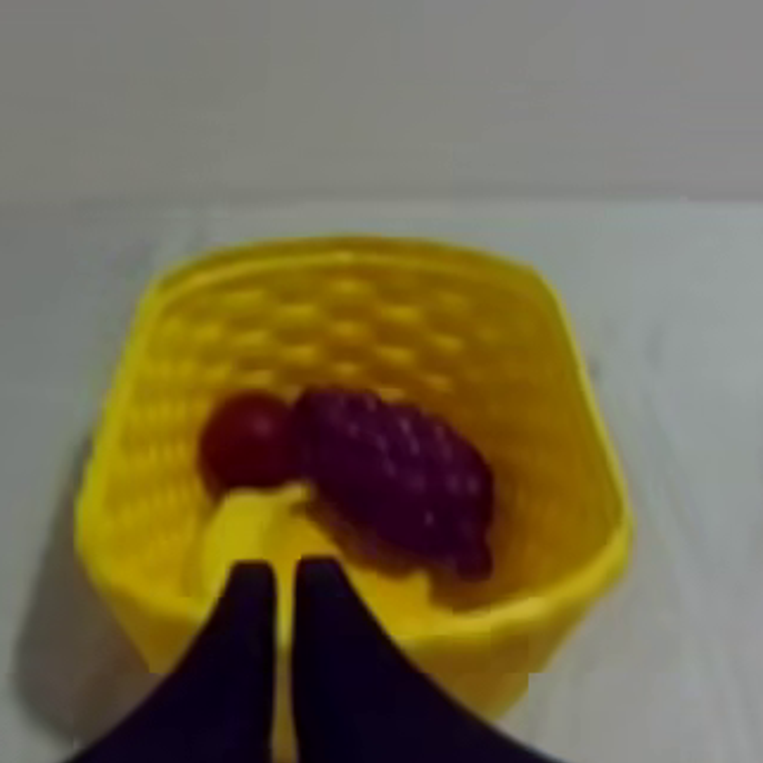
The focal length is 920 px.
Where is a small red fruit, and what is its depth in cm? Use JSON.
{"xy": [249, 458], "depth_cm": 41.8}
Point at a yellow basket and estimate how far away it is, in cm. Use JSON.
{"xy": [408, 318], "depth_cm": 43.5}
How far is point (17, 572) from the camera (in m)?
0.413
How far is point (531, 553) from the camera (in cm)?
35.9
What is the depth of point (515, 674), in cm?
27.6
